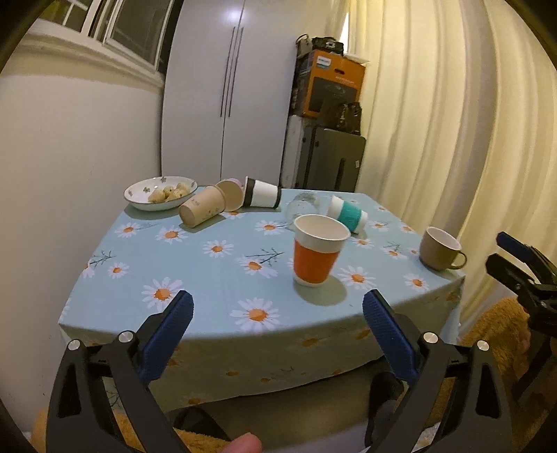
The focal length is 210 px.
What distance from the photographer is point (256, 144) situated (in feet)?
5.366

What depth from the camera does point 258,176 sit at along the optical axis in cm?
178.1

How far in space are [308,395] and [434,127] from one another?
128.5cm

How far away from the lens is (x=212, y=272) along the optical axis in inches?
12.27

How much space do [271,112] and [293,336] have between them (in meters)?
1.678

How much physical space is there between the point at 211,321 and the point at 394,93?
5.050 feet

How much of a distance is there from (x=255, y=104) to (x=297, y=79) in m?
0.400

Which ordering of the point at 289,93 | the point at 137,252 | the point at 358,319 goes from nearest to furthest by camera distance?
the point at 358,319
the point at 137,252
the point at 289,93

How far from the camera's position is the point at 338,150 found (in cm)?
129.0

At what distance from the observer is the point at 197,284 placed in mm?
283

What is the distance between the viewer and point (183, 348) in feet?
0.684

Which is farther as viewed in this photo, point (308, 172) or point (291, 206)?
point (308, 172)

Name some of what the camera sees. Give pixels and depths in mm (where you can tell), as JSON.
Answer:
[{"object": "black-and-white cup", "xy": [262, 198], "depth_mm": 506}, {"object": "orange cup", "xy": [318, 253], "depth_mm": 276}, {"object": "brown paper cup", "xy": [204, 210], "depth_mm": 405}, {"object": "pink-edged cup", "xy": [232, 193], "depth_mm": 478}, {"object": "bowl", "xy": [138, 199]}, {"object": "tan mug", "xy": [439, 248], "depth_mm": 355}]

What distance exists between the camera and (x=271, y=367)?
285 millimetres

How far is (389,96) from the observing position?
1.068 metres

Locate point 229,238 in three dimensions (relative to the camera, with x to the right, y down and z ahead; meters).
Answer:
(-0.094, 0.011, 0.397)

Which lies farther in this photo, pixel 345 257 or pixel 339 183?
pixel 339 183

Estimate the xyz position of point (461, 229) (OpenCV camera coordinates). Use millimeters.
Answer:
(848, -19, 732)
